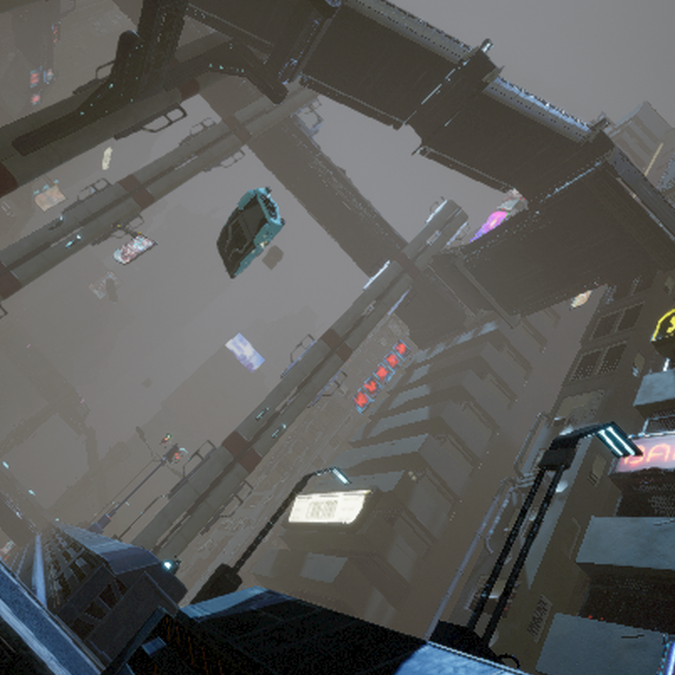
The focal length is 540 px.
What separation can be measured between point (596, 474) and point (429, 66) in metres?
18.1

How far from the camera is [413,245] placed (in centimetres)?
4025

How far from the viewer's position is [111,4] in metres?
71.4

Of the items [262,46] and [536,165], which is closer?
[262,46]

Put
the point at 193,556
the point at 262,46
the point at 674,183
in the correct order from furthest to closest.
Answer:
1. the point at 193,556
2. the point at 674,183
3. the point at 262,46

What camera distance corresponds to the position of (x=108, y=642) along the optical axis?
1187 centimetres

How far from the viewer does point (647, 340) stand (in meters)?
25.7

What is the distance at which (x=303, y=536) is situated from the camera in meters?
37.5

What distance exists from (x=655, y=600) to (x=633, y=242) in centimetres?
1759

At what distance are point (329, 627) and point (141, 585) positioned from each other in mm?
9378

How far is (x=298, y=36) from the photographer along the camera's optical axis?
21.4m

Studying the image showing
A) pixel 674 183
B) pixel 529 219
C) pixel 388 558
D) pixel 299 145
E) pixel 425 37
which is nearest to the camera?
pixel 425 37

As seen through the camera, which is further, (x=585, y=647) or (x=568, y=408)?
(x=568, y=408)

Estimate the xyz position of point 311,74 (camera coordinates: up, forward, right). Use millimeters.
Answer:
(12542, 24054, -1239)

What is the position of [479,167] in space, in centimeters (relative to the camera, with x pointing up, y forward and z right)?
(901, 2749, 738)

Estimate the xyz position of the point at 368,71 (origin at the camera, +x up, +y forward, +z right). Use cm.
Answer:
(1237, 2352, 144)

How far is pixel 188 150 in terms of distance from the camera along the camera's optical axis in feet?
110

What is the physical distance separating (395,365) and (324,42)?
104 ft

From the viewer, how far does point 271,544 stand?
56.2 meters

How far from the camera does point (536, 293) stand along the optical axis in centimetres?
3238

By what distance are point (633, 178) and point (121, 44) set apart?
893 inches

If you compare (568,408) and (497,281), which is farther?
(497,281)

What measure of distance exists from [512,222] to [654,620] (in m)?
21.8
